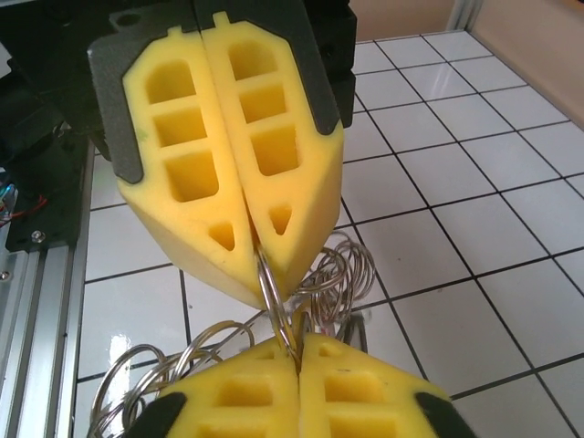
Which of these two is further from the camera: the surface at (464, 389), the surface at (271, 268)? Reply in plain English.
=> Of the surface at (464, 389) and the surface at (271, 268), the camera is farther from the surface at (464, 389).
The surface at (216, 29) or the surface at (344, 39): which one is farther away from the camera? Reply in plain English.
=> Between the surface at (216, 29) and the surface at (344, 39), the more distant from the lens is the surface at (344, 39).
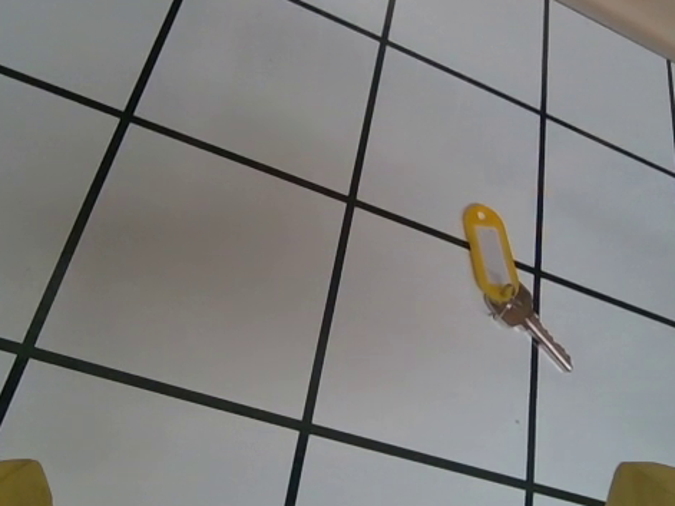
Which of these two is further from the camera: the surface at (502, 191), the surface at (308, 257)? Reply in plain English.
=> Of the surface at (502, 191) and the surface at (308, 257), the camera is farther from the surface at (502, 191).
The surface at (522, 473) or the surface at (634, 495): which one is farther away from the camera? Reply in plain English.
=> Between the surface at (522, 473) and the surface at (634, 495), the more distant from the lens is the surface at (522, 473).
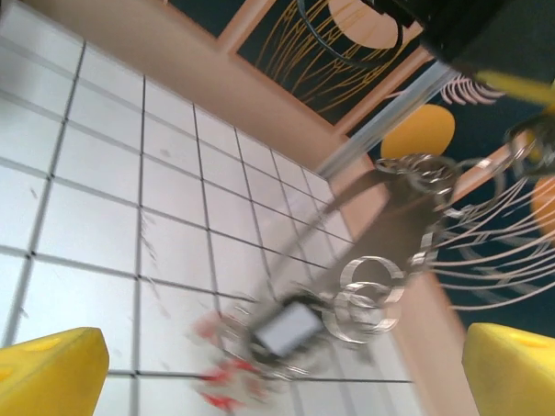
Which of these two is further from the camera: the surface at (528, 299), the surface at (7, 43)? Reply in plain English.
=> Of the surface at (528, 299) and the surface at (7, 43), the camera is farther from the surface at (528, 299).
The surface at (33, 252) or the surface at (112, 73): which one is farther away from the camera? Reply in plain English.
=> Between the surface at (33, 252) and the surface at (112, 73), the more distant from the lens is the surface at (112, 73).
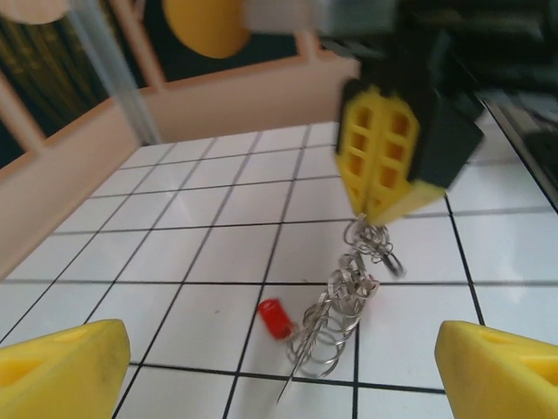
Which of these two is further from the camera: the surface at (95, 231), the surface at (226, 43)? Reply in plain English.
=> Of the surface at (95, 231) and the surface at (226, 43), the camera is farther from the surface at (226, 43).
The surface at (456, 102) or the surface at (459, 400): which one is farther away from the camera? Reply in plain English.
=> Between the surface at (456, 102) and the surface at (459, 400), the more distant from the lens is the surface at (456, 102).
